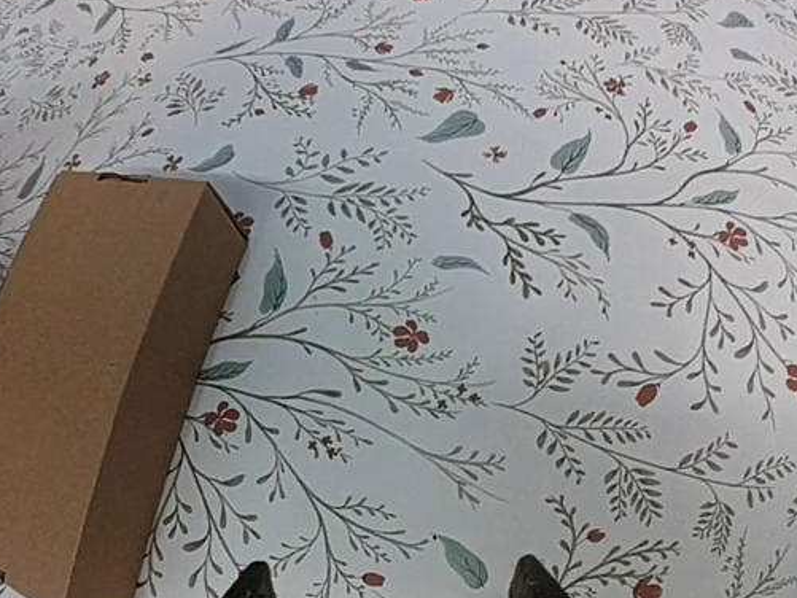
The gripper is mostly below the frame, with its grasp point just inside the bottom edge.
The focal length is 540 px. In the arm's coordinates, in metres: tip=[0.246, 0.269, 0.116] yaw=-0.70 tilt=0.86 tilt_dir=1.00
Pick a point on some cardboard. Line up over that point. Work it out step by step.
Cardboard: pixel (80, 387)
Where the gripper would land: (433, 558)
Offset right in the picture: about -0.125 m
Offset up in the picture: about 0.058 m
Picture right, in the arm's axes = (cos(yaw), sin(yaw)) = (cos(-0.70), sin(-0.70)) = (0.765, -0.644)
Picture up, in the arm's axes = (-sin(yaw), cos(yaw)) = (0.644, 0.765)
Move = offset right * picture right + offset up * picture up = -0.125 * (0.765, -0.644) + 0.058 * (0.644, 0.765) = (-0.058, 0.125) m
New position = tip + move = (0.246, 0.269) + (-0.058, 0.125) = (0.188, 0.394) m
Length of the move = sqrt((-0.058)^2 + 0.125^2) = 0.138 m
Lined up already (within 0.02 m)? 0.138 >= 0.02, so no
